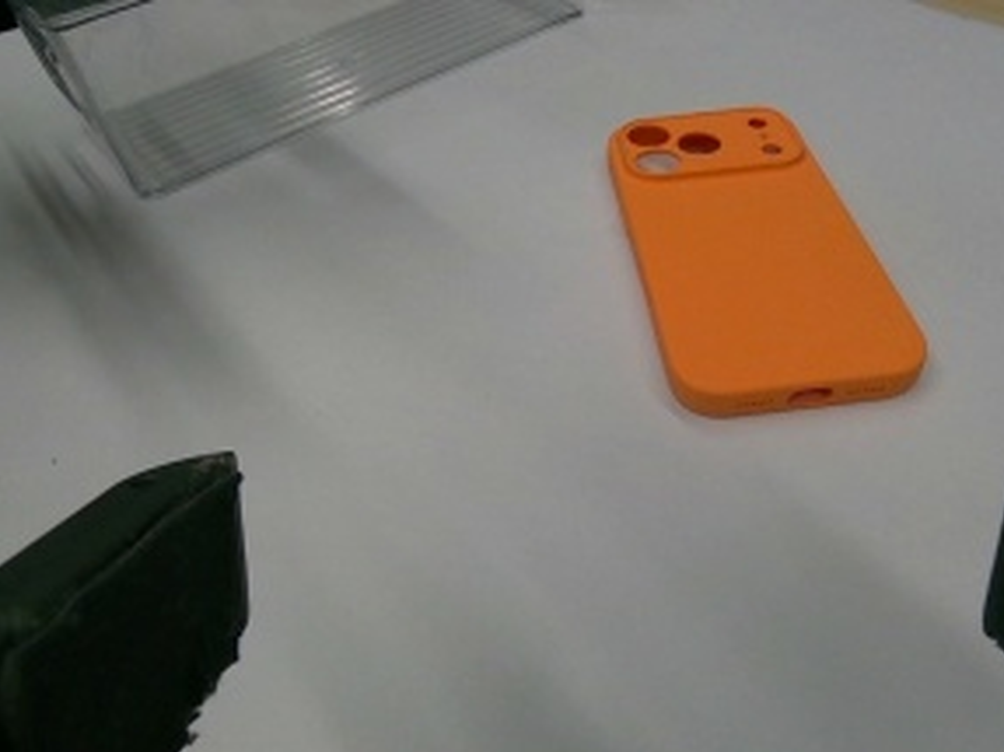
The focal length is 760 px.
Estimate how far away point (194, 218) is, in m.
0.319
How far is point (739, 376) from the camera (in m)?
0.215
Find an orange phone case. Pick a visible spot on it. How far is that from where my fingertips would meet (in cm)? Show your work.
Where the fingertips would meet: pixel (599, 464), depth ≈ 11.2 cm
Orange phone case: pixel (781, 323), depth ≈ 22.7 cm
Ahead = object depth − fingertip depth = 22.7 − 11.2 = 11.5 cm
Right of the fingertips ≈ 6.4 cm
Down from the fingertips ≈ -3.5 cm
Distance = √(ahead² + right² + down²) = √(11.5² + 6.4² + (-3.5)²) = 13.6 cm
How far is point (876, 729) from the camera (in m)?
0.159
